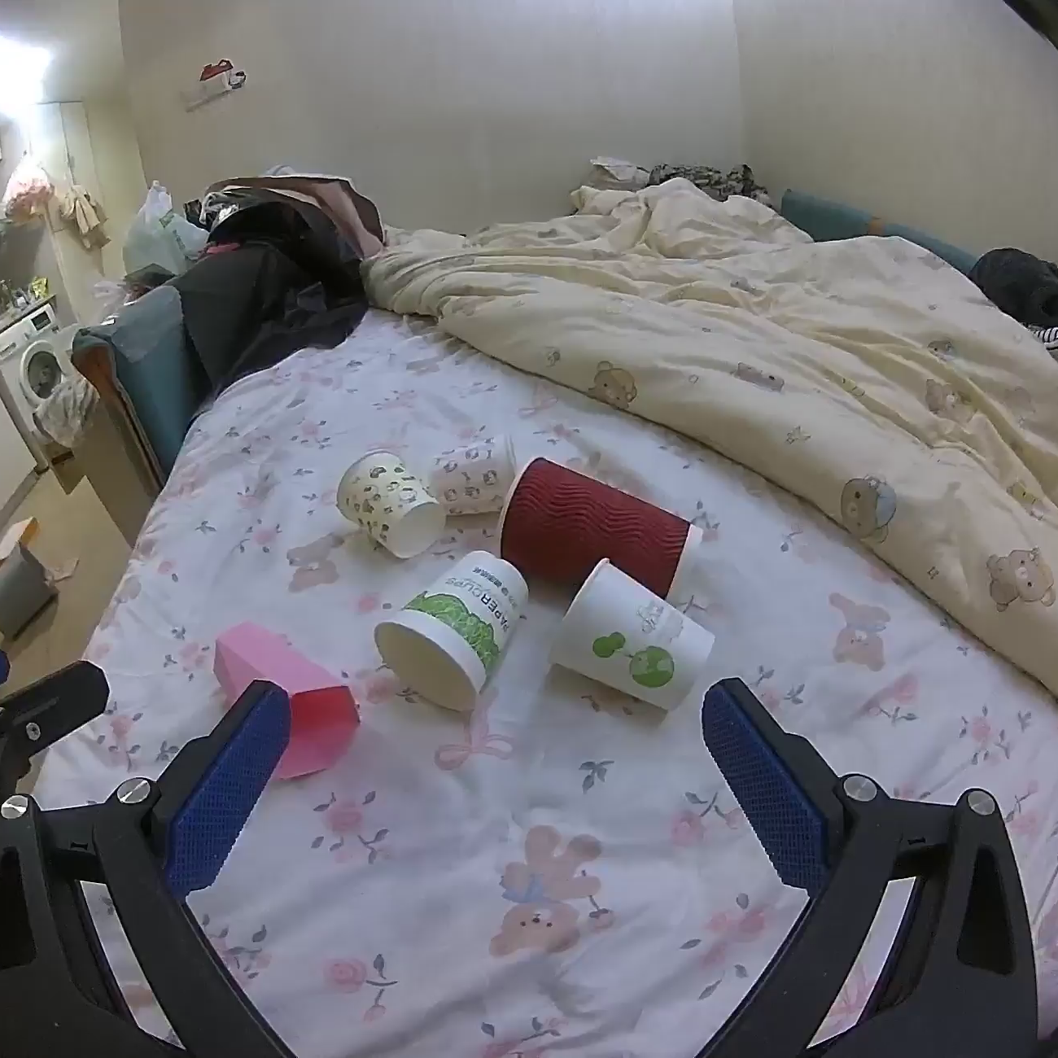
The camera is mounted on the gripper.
**If the dark red ribbed cup near (593, 529) tows the cream patterned cup near (391, 504) behind it, which way is the pair heading in the image, right or left?**
right

**If the dark red ribbed cup near (593, 529) were stacked directly on top of the cream patterned cup near (391, 504), which way would the dark red ribbed cup near (593, 529) have to shift sideways in the image: left or right?**
left

